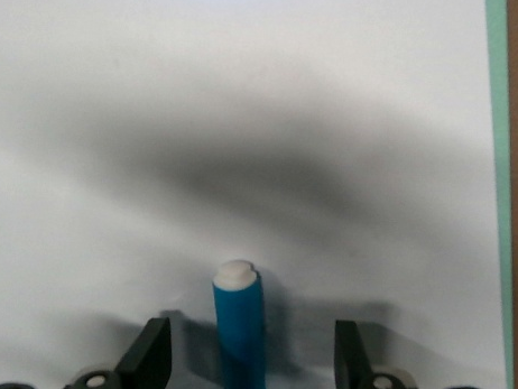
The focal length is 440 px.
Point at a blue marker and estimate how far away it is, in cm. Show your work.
Location: (240, 362)
Edge pixels: (219, 358), (264, 355)
Apparent span = sqrt((264 - 219)**2 + (358 - 355)**2) = 45 px
Actual span ~ 1.6 cm
Distance = focal length * actual span / apparent span = 440 * 1.6 / 45 = 15.6 cm
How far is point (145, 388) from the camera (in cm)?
12.6
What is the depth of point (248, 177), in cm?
15.4
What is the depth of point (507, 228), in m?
0.156
